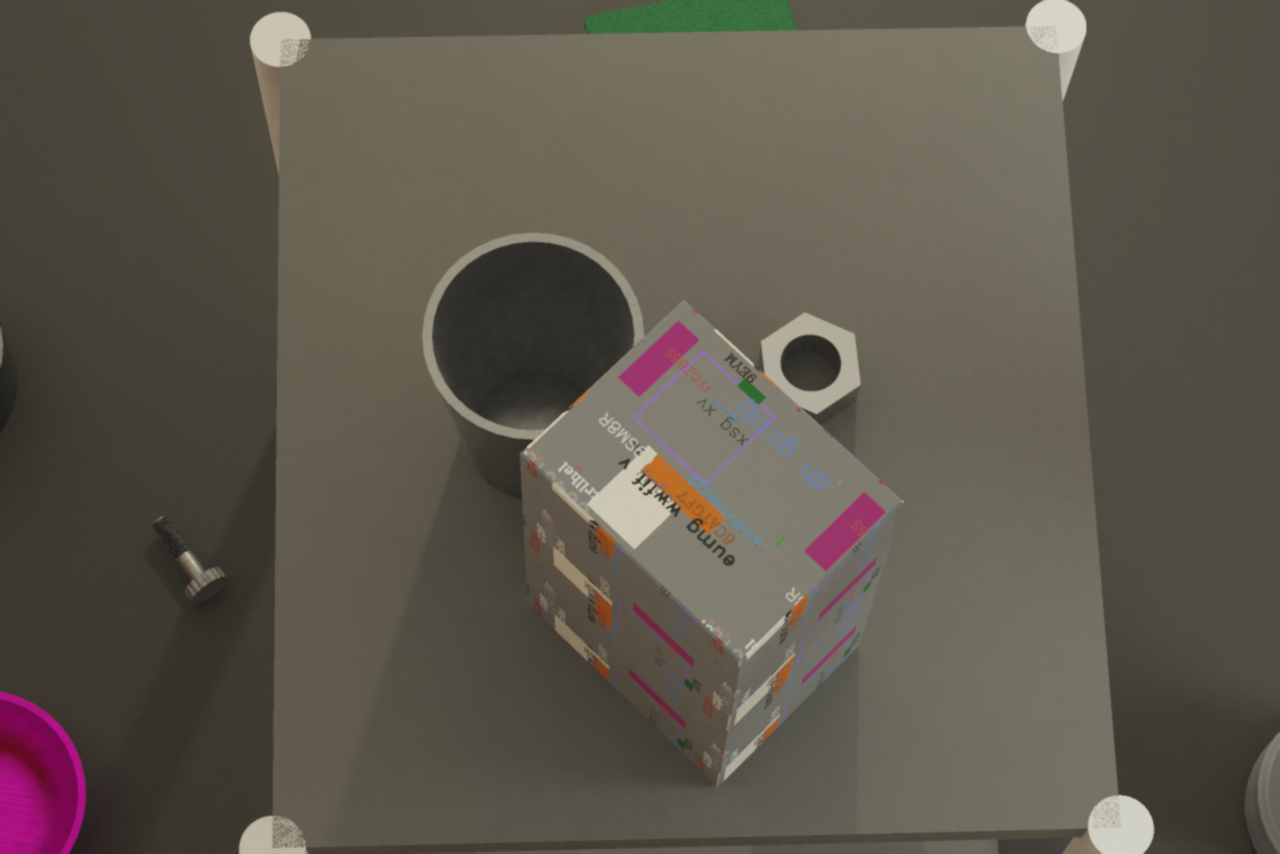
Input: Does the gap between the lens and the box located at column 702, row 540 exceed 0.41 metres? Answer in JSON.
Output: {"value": true}
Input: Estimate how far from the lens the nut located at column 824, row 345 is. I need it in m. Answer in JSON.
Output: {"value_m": 1.09}
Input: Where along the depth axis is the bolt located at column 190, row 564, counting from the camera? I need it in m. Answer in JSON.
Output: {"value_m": 1.38}
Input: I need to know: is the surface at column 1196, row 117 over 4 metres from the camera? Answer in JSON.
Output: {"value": false}
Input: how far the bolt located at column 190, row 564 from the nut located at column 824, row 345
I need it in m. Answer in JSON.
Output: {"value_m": 0.40}
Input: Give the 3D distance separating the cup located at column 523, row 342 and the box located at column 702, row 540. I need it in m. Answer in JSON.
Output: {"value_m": 0.18}
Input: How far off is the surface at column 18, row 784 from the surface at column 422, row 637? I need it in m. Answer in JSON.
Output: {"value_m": 0.36}
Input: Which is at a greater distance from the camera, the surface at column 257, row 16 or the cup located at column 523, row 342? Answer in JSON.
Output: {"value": "surface at column 257, row 16"}
